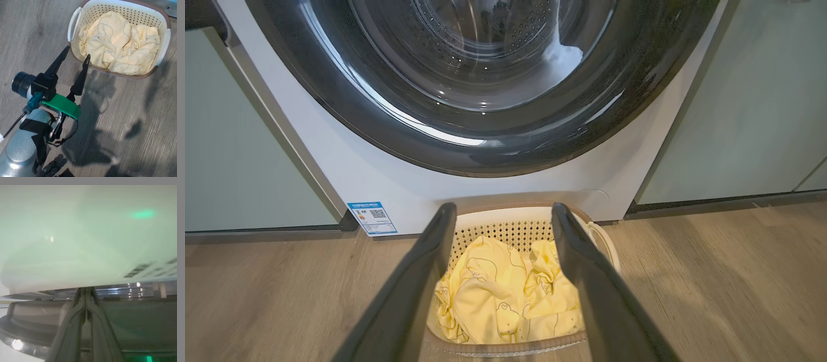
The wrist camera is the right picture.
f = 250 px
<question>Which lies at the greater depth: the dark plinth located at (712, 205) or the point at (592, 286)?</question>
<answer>The dark plinth located at (712, 205)</answer>
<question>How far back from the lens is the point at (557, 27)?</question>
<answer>Roughly 293 millimeters</answer>
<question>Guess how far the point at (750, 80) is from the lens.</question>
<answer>Roughly 343 millimeters</answer>
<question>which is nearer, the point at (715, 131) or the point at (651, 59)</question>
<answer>The point at (651, 59)</answer>
